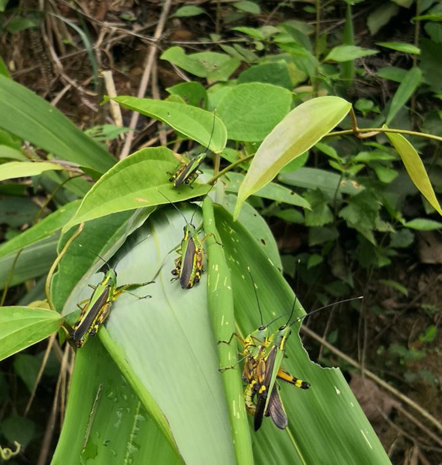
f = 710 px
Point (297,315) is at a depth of 32.8 cm.
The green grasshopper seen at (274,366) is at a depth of 29.4 cm.
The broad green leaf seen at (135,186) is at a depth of 33.7 cm.
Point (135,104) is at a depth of 37.7 cm.
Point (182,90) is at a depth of 47.8 cm.
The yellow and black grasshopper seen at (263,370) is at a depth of 29.0 cm.
